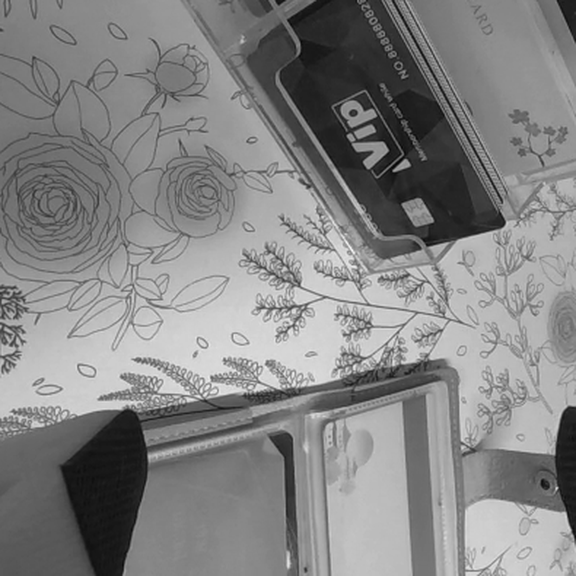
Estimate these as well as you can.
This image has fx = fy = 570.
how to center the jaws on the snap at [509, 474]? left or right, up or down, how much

7.2 cm right and 13.1 cm down to line up with the snap at [509, 474].

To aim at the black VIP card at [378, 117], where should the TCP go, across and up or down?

That's 1.0 cm right and 2.3 cm up.

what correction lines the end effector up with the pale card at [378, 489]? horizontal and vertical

Correction is 1.2 cm right and 10.2 cm down.

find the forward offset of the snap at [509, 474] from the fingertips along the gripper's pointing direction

10.4 cm along the approach axis.

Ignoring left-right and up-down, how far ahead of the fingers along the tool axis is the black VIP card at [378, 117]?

Roughly 11.2 cm.

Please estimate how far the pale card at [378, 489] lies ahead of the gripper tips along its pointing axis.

Approximately 7.3 cm.

